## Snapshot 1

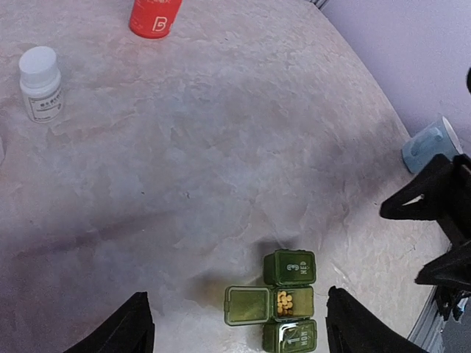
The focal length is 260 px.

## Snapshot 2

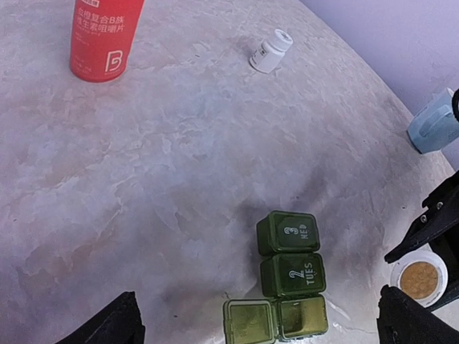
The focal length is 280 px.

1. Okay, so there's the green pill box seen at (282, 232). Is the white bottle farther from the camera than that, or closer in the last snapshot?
farther
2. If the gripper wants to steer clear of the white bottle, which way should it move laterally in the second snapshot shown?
left
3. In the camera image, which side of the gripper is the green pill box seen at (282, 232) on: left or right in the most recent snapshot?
right
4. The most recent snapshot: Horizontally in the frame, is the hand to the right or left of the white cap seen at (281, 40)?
left
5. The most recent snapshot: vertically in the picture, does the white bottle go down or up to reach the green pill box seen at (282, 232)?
down
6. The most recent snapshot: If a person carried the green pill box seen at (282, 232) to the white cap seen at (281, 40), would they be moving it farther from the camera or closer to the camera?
farther
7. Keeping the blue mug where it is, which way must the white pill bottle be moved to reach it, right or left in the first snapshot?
right
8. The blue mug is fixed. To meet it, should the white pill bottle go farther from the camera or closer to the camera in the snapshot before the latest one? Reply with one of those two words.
farther
